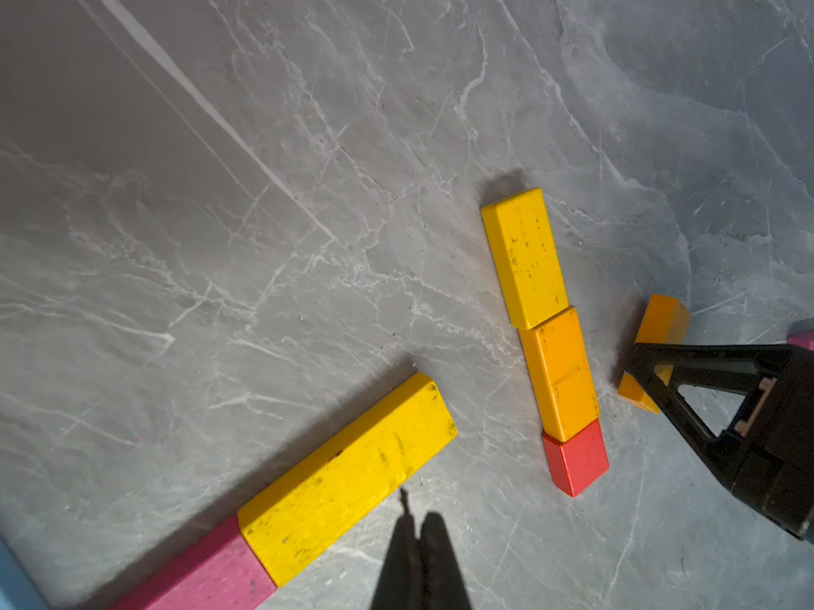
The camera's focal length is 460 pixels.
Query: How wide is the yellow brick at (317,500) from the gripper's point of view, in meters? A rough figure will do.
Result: 0.03
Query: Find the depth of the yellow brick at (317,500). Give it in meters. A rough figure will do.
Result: 0.18
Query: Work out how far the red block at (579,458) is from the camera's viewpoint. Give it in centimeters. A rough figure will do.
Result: 24
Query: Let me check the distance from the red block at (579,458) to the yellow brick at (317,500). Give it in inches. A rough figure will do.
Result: 6
